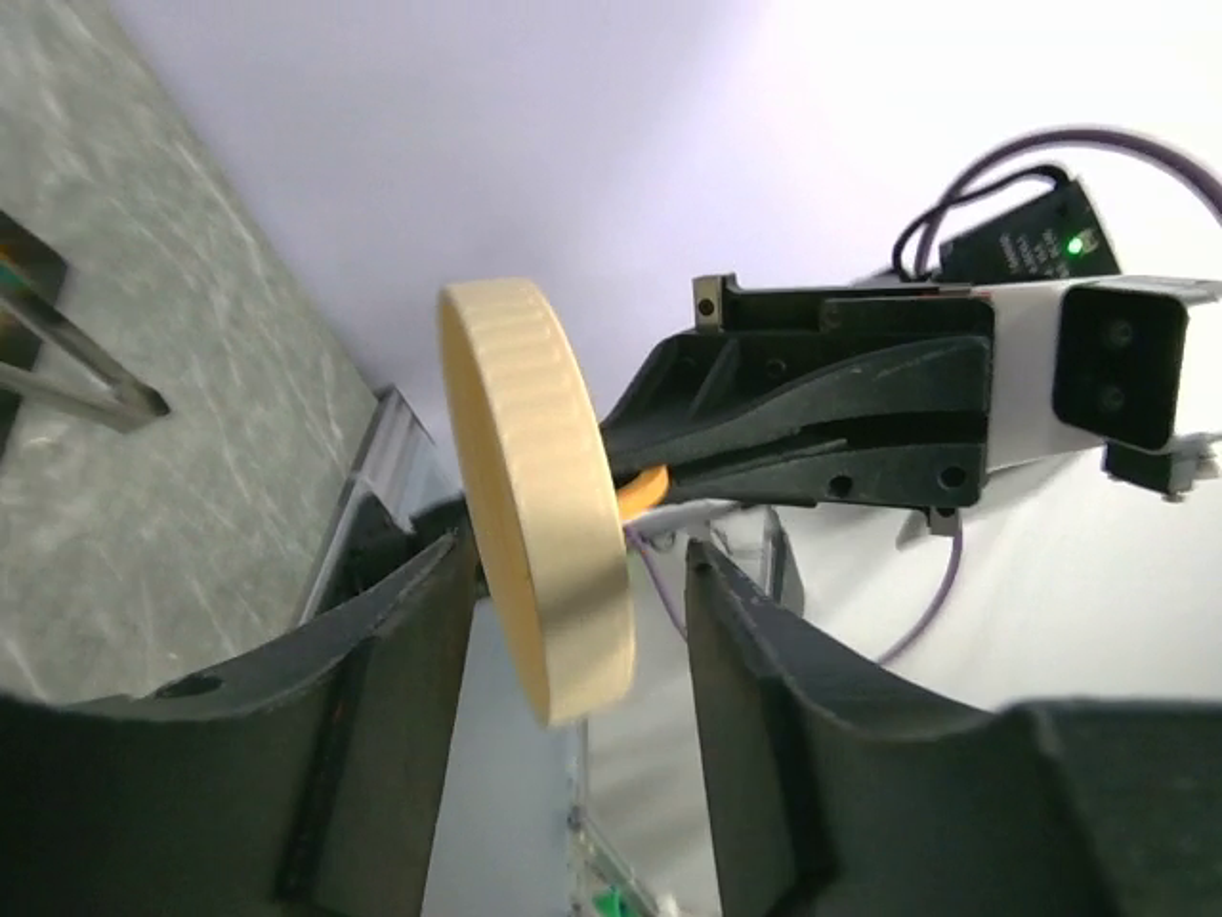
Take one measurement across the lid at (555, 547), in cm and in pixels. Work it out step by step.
Physical span ≈ 10.2 cm
Edges: (479, 281), (601, 707)
Apparent span = √((601 − 479)² + (707 − 281)²) = 443 px
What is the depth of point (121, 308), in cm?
50.8
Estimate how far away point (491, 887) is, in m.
0.705
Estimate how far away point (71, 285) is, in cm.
47.4
